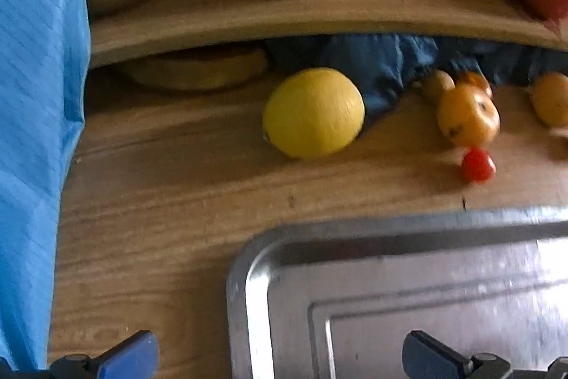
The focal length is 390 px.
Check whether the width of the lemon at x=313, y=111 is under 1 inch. no
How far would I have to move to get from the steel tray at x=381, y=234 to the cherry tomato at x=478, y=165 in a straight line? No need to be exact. about 4 inches
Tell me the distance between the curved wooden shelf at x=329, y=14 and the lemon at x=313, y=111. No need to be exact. about 3 inches
